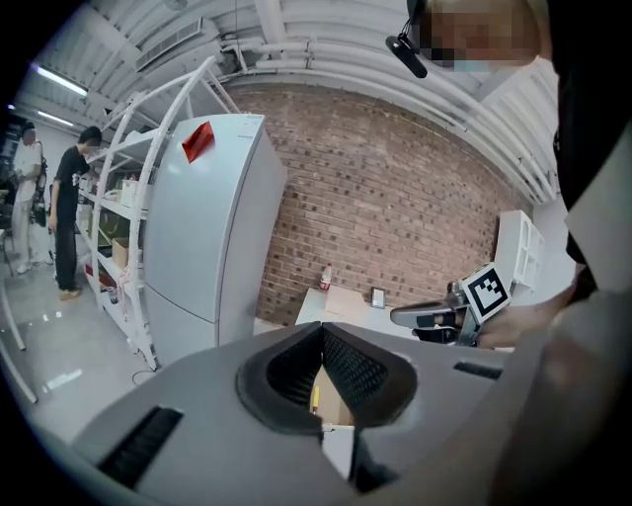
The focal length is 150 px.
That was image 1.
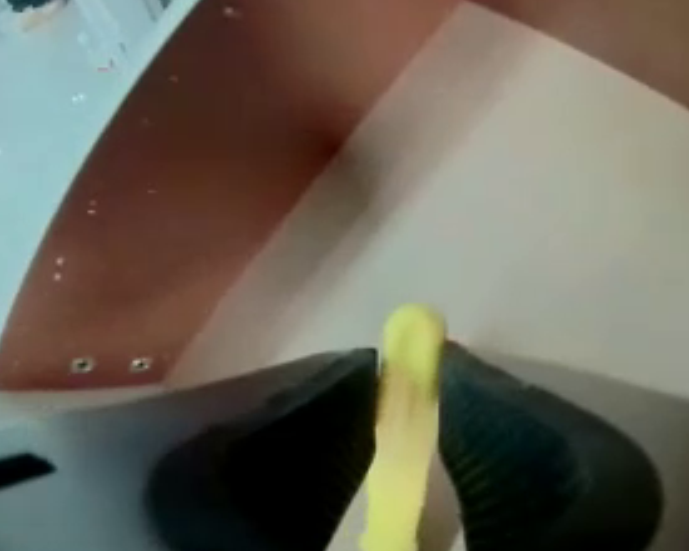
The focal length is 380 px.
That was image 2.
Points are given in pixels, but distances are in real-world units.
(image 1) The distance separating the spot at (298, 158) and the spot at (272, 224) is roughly 57.5 cm.
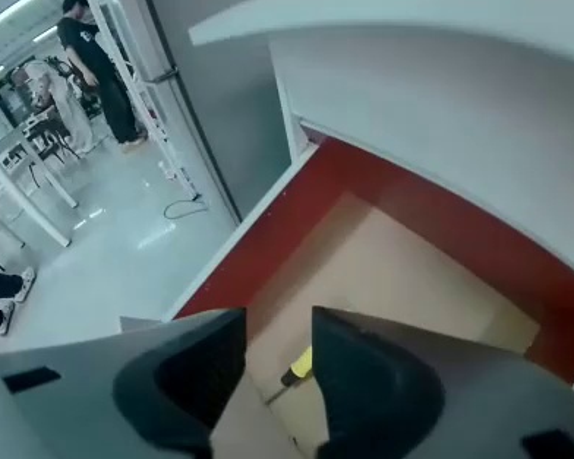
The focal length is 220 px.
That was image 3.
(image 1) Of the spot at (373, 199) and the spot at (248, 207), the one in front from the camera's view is the spot at (248, 207).
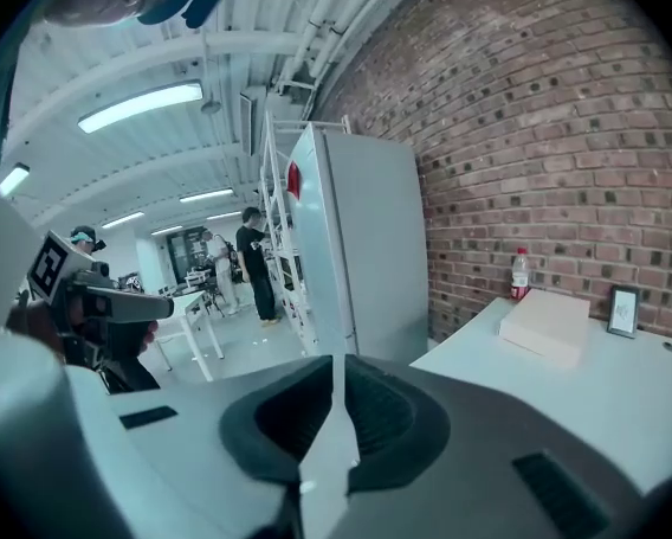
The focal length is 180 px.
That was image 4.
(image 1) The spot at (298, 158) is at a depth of 105.1 cm.
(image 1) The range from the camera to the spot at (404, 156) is 103.1 cm.
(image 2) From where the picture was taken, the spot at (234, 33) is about 11.0 cm away.
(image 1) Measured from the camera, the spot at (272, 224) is 96.7 cm away.
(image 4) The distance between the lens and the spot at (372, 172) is 70.0 cm.
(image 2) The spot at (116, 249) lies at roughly 14.3 cm from the camera.
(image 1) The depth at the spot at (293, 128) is 103.0 cm.
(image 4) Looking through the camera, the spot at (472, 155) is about 59.7 cm away.
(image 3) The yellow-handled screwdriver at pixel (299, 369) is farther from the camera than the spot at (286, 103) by 5.2 cm.
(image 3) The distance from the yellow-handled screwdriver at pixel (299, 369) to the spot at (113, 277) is 112.7 cm.
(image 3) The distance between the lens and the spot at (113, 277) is 94.0 cm.
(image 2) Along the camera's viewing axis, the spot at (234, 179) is 15.6 cm out.
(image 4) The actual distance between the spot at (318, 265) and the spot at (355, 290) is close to 20.9 cm.
